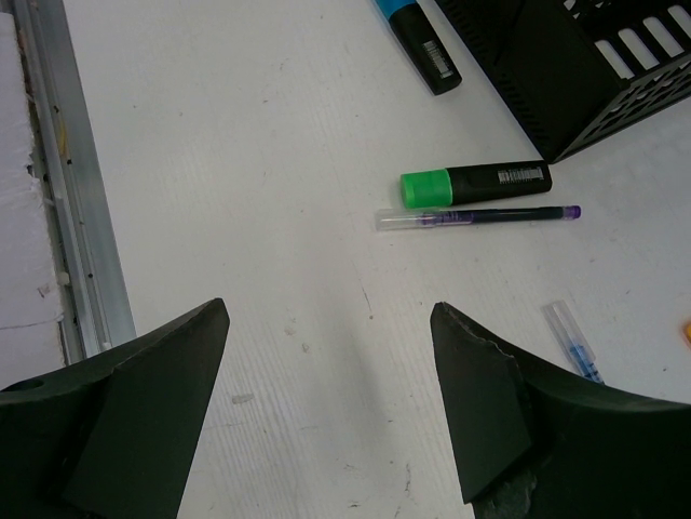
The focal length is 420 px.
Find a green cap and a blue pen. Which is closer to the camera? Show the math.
Green cap: pixel (425, 188), depth ~ 29.0 cm
Blue pen: pixel (408, 22), depth ~ 32.4 cm
Compare the depths: 29.0 < 32.4
Closer: green cap
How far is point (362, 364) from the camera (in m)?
0.28
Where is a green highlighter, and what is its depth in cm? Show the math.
Location: (449, 186)
Edges: (402, 192), (549, 175)
Size in the image = sqrt((549 - 402)**2 + (192 - 175)**2) = 148 px
Physical size ~ 10.5 cm
Distance from the camera = focal length * physical size / size in the image = 420 * 10.5 / 148 = 29.8 cm
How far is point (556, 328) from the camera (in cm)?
28.0
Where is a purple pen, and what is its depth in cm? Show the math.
Location: (390, 218)
Edges: (376, 220), (580, 215)
Size in the image = sqrt((580 - 376)**2 + (220 - 215)**2) = 204 px
Physical size ~ 14.3 cm
Distance from the camera = focal length * physical size / size in the image = 420 * 14.3 / 204 = 29.4 cm
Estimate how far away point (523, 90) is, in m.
0.30
